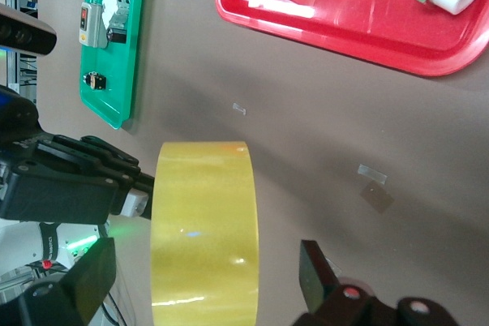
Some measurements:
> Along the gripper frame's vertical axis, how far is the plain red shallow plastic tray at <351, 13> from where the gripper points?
16.8 cm up
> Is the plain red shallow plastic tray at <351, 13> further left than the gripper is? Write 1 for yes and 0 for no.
0
